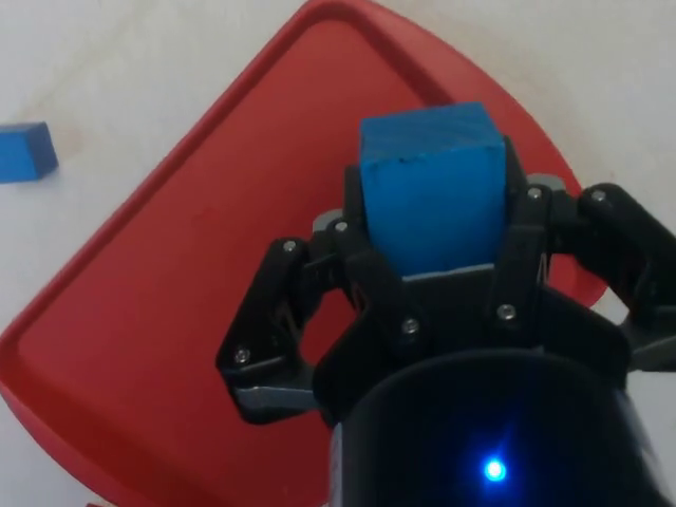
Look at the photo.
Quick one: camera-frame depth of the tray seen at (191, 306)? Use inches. The tray seen at (191, 306) sits about 16.9 inches away.
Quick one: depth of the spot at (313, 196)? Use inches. The spot at (313, 196) sits about 15.6 inches away.
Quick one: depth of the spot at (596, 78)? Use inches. The spot at (596, 78) sits about 14.4 inches away.
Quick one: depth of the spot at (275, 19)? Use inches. The spot at (275, 19) sits about 13.8 inches away.
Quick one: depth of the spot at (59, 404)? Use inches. The spot at (59, 404) sits about 17.9 inches away.
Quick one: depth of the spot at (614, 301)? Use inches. The spot at (614, 301) sits about 16.9 inches away.
